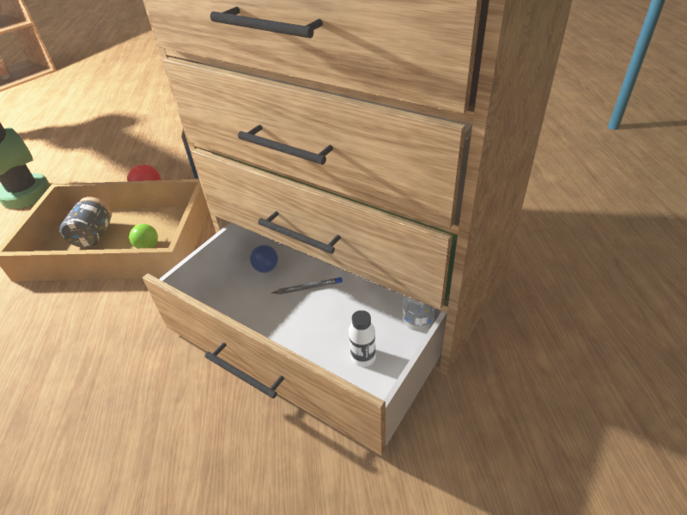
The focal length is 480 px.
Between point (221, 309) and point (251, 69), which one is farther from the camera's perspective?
point (221, 309)

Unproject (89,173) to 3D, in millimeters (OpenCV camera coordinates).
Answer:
(-712, -235, 1341)

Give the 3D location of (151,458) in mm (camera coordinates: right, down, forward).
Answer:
(-291, 305, 724)

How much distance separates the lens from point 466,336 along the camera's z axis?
830 mm

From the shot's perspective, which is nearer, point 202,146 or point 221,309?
point 202,146

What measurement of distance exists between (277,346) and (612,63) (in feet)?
5.379

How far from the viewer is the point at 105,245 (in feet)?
3.612

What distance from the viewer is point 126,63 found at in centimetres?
195.3

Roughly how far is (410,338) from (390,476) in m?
0.237

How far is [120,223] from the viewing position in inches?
45.57

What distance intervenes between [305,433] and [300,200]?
358 mm

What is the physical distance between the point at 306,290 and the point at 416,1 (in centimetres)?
59.8

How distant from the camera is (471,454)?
0.700m

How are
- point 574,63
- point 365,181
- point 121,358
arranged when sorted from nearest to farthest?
point 365,181
point 121,358
point 574,63

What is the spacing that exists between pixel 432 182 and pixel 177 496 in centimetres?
56.1

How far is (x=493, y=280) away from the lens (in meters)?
0.865

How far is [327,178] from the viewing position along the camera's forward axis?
0.653 m

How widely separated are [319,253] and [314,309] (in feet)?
0.545

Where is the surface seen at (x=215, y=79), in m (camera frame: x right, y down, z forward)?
(-0.176, -0.245, 0.659)

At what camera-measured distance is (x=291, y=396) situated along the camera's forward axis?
2.449 ft

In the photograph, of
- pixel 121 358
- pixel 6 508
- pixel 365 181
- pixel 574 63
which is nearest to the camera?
pixel 365 181

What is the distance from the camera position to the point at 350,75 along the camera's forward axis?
0.530 metres

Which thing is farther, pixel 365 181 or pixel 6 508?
pixel 6 508
